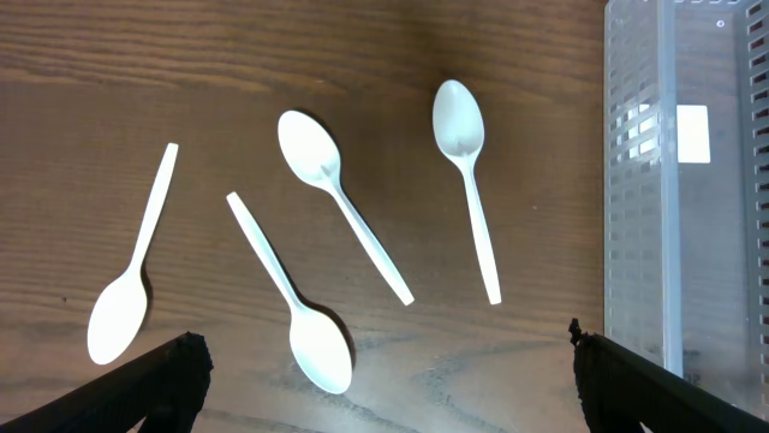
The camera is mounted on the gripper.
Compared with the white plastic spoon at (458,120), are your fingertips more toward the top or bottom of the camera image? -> bottom
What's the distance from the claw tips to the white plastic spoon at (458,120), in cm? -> about 23.0 cm
